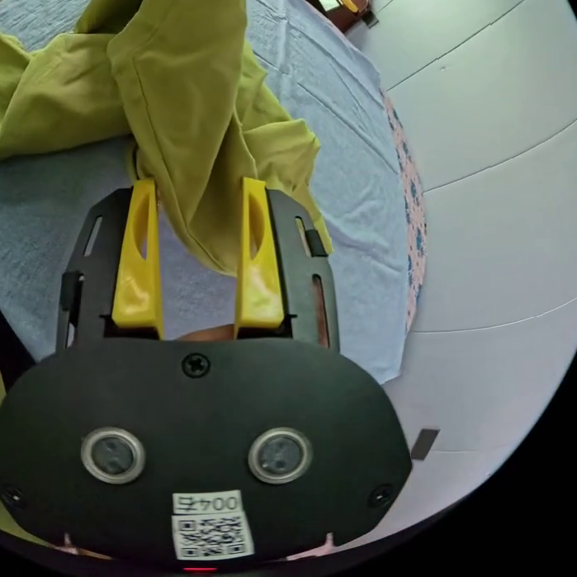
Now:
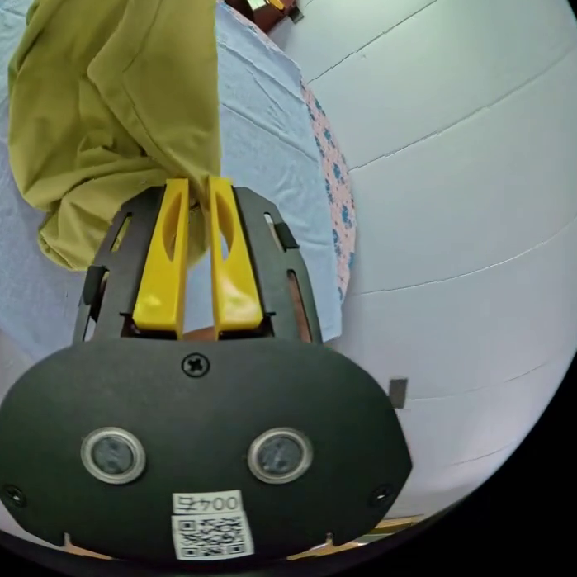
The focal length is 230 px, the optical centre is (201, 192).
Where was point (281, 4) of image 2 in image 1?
[355, 7]
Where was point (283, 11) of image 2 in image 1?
[357, 15]
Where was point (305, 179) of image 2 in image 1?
[387, 192]
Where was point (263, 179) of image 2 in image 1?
[348, 184]
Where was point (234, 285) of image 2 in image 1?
moved
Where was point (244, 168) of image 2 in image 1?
[330, 167]
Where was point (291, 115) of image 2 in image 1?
[373, 119]
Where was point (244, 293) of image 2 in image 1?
moved
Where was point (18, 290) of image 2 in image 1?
[30, 273]
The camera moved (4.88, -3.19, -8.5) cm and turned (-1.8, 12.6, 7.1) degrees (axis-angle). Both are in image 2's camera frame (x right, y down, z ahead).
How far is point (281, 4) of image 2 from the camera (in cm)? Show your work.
Same point in image 1: (355, 7)
Lens distortion: too large to triangulate
Estimated depth ≈ 121.9 cm
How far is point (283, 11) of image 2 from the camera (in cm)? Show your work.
Same point in image 1: (357, 15)
Lens distortion: too large to triangulate
Estimated depth ≈ 124.7 cm
